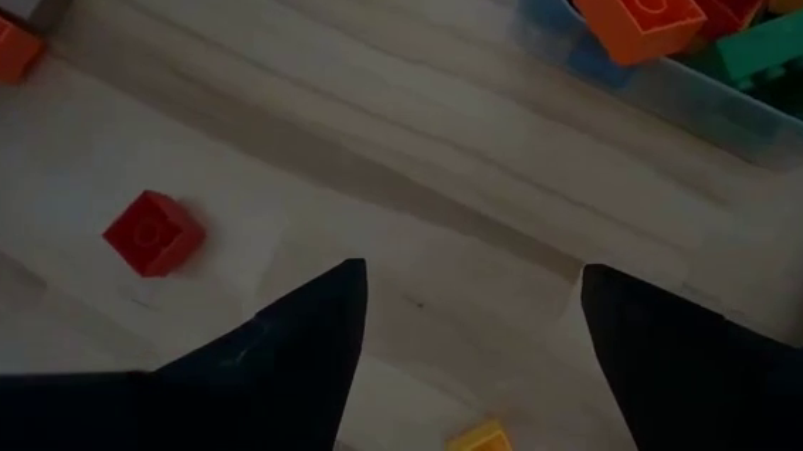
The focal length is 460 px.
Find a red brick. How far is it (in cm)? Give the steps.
Position in the image: (153, 230)
Opposite edges: (128, 206), (185, 263)
Size in the image = sqrt((185 - 128)**2 + (263 - 206)**2) = 81 px
Real size ~ 4.0 cm
Depth = focal length * real size / size in the image = 460 * 4.0 / 81 = 22.7 cm
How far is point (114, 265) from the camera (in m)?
0.25
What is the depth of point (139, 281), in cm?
24.8
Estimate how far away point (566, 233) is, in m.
0.24
